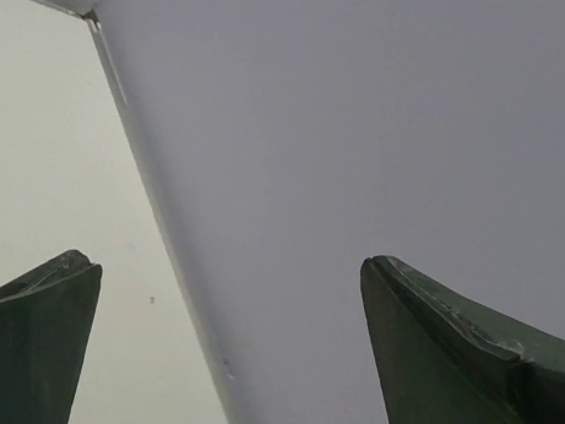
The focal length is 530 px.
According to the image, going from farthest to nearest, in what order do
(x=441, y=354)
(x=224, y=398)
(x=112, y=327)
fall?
(x=224, y=398) > (x=112, y=327) > (x=441, y=354)

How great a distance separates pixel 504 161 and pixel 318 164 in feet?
0.784

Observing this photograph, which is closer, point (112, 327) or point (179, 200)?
point (112, 327)

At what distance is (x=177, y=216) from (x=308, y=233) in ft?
0.779

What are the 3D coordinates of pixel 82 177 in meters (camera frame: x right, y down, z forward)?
(-0.292, -0.051, 0.749)

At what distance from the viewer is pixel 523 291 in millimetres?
630

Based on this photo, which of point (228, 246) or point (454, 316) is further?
point (228, 246)

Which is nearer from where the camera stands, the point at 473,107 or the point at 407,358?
the point at 407,358

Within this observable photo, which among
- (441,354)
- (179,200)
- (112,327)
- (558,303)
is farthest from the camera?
(179,200)

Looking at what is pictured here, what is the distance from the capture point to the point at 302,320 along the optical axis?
76.5 centimetres

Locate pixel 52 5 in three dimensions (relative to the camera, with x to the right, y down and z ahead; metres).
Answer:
(-0.400, -0.359, 0.873)

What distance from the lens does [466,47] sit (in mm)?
652

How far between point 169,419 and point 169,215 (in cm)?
32.2

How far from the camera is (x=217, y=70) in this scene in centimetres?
83.5

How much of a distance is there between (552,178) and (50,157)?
631 mm

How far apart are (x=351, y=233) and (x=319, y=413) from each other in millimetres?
258

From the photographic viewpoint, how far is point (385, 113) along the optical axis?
27.77 inches

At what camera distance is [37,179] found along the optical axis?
0.673 m

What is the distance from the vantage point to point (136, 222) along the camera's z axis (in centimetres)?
80.4

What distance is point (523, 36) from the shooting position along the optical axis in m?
0.616

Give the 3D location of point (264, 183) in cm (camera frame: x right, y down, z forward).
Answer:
(-2.9, -4.3, 79.3)

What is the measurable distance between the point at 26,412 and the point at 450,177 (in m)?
0.627

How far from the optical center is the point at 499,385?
7.7 cm
